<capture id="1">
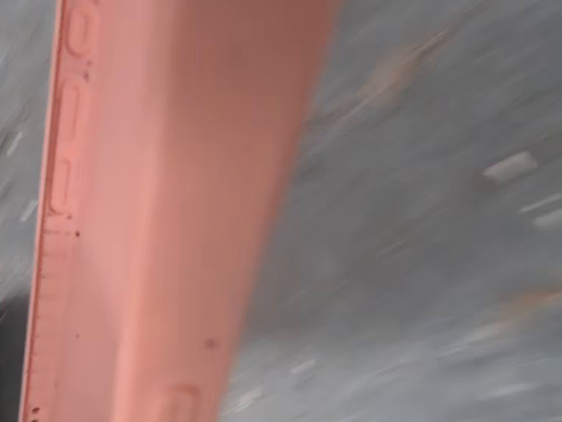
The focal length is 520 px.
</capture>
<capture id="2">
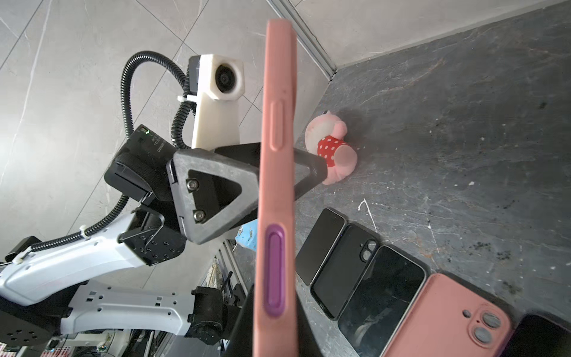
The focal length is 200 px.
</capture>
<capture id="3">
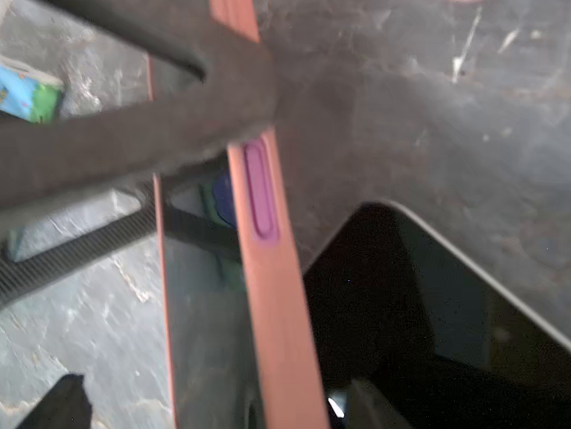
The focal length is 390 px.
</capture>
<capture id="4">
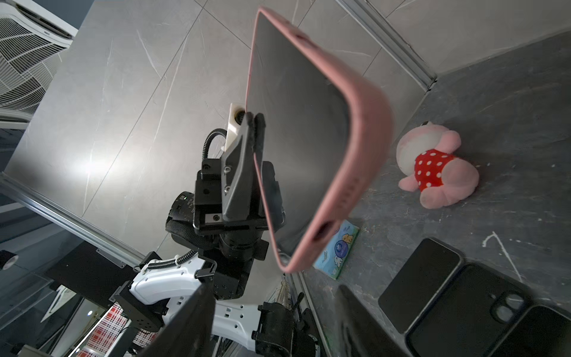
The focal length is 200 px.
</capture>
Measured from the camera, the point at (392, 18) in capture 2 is 19.9in away.
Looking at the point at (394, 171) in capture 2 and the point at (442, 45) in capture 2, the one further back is the point at (442, 45) in capture 2.
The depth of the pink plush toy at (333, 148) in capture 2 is 17.3in.
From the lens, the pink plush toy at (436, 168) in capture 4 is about 13.7in away.
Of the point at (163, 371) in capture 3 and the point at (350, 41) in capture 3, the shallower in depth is the point at (350, 41) in capture 3.
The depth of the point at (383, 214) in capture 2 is 14.3in.
